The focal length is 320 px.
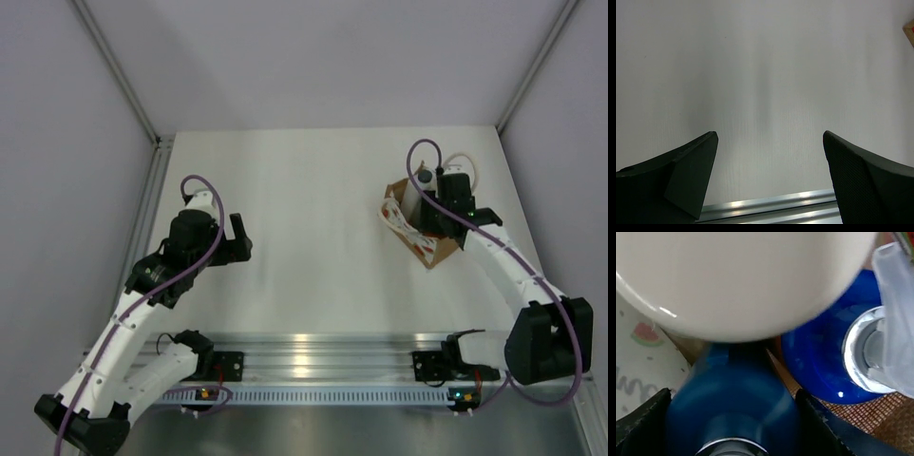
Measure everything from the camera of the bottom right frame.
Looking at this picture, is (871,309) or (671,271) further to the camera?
(871,309)

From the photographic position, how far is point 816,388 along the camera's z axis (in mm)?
127

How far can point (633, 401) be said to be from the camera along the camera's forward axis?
160 mm

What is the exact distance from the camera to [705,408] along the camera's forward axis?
105 mm

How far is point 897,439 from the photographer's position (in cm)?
11.7

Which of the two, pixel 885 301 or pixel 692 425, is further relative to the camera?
pixel 692 425

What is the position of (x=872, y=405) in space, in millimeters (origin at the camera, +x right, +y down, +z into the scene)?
(43, 24, 131)

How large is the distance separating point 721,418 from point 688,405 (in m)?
0.012

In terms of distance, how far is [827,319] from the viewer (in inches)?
4.76

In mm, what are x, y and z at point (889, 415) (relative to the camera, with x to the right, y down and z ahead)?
(47, 27, 125)

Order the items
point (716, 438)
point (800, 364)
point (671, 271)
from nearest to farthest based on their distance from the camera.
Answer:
point (671, 271) → point (716, 438) → point (800, 364)

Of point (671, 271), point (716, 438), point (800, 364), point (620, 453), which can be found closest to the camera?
point (671, 271)

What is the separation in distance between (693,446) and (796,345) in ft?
0.173

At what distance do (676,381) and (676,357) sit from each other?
30 mm

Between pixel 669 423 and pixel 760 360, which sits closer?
pixel 669 423

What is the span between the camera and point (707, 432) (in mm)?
101

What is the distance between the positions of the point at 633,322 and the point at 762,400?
0.140m

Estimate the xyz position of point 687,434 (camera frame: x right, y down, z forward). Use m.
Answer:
(-0.026, 0.030, 0.105)

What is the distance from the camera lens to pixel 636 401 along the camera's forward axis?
0.162m

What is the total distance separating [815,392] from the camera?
0.128 m

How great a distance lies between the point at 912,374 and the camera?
0.086 meters

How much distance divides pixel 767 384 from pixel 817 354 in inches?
0.91
